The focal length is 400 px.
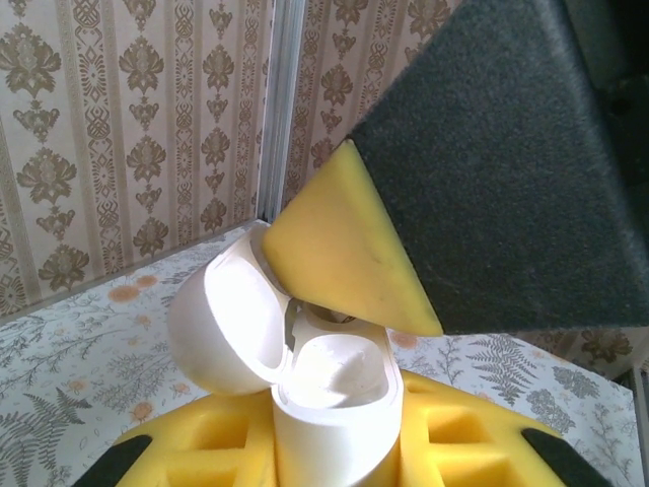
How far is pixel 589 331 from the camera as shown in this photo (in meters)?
0.624

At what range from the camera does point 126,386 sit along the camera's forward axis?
1.418ft

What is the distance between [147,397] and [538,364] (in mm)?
530

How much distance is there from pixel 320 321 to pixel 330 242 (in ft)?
0.077

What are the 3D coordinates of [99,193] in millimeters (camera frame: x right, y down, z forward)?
(-329, -73, 565)

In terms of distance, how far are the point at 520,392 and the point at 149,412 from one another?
18.02 inches

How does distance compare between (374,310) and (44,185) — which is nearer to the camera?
(374,310)

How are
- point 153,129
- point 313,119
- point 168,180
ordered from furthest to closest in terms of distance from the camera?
point 313,119 → point 168,180 → point 153,129

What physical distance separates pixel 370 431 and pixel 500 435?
2.1cm

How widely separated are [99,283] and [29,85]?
28.0 cm

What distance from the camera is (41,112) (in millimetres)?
465

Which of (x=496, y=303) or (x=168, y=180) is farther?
(x=168, y=180)

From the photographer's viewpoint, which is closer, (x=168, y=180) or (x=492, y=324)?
(x=492, y=324)

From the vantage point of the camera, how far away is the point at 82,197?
1.791 feet

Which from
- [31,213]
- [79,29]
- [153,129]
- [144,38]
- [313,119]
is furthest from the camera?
[313,119]

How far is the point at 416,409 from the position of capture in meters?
0.068

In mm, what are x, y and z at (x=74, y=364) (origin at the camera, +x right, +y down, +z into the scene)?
(-289, 137, 445)

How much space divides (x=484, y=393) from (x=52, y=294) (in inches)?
24.11

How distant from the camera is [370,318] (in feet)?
0.230

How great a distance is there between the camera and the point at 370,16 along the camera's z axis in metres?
0.654

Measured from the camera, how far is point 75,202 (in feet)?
1.772

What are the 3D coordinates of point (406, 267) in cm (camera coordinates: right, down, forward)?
(1.2, 0.4, 6.1)

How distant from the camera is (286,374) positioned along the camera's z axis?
2.52 inches
